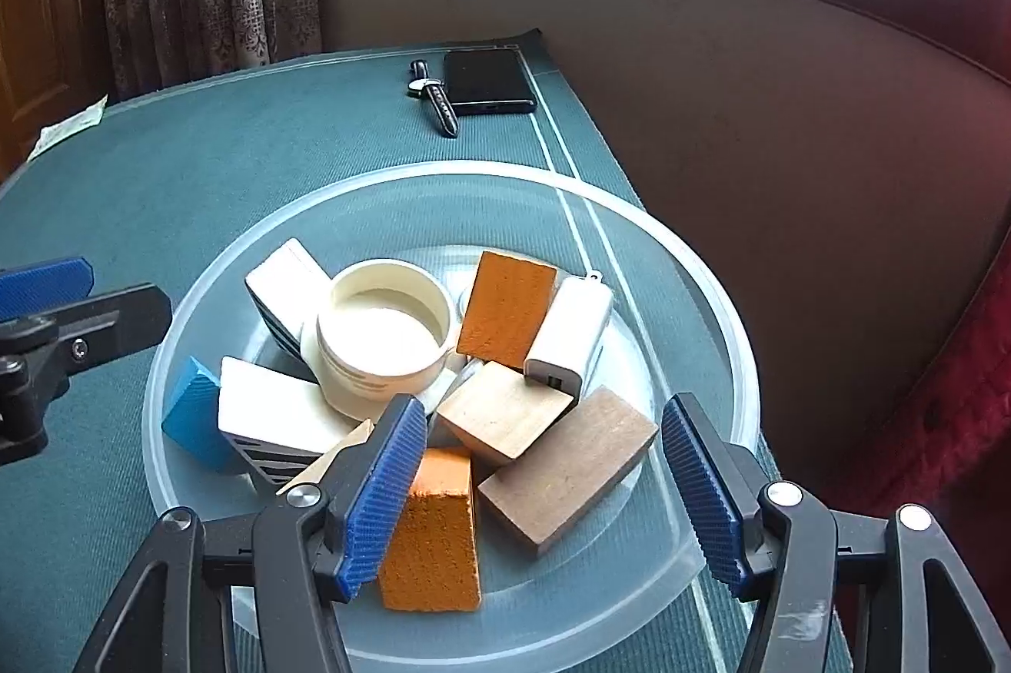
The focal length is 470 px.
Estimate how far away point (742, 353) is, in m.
0.156
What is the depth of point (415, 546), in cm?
11.3
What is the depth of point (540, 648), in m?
0.083
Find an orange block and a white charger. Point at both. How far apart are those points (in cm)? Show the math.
Orange block: at (512, 290), depth ≈ 17.3 cm
White charger: at (563, 353), depth ≈ 15.5 cm
Gap in the image plane ≈ 2.7 cm
Depth gap = 17.3 − 15.5 = 1.8 cm
Distance = √(gap in the image plane² + depth gap²) = √(2.7² + 1.8²) = 3.2 cm
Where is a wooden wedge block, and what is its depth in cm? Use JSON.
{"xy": [597, 442], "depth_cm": 14.7}
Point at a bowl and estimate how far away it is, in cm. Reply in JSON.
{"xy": [674, 335], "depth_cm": 19.5}
